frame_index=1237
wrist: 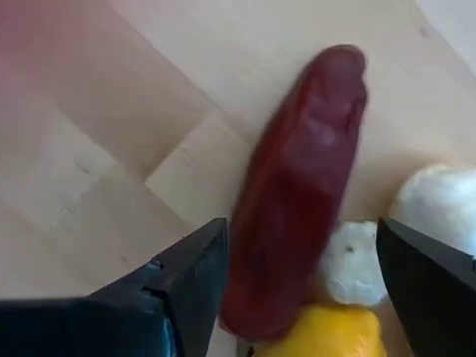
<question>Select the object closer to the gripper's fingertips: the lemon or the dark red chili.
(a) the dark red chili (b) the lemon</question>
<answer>a</answer>
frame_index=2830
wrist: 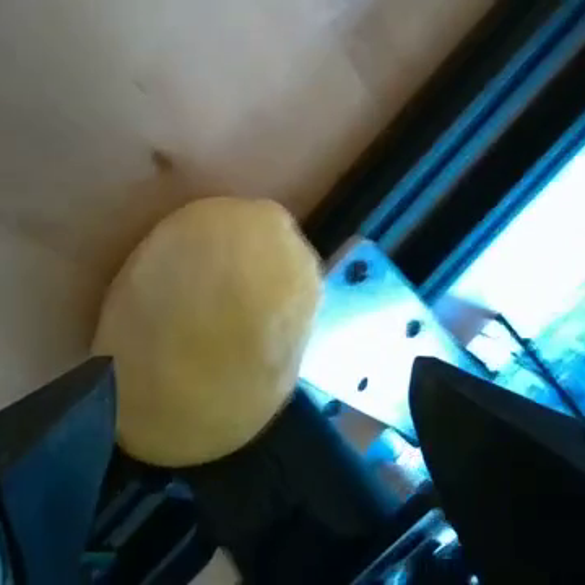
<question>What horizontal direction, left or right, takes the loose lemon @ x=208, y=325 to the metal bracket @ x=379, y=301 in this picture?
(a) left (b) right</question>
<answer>b</answer>
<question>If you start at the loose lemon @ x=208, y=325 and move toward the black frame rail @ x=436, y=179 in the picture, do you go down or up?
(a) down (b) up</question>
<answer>b</answer>
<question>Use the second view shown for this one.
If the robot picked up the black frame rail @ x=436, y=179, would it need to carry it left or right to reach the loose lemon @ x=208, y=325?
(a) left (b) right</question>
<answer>a</answer>
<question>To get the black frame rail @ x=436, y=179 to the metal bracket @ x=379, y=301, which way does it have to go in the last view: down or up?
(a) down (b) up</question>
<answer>a</answer>
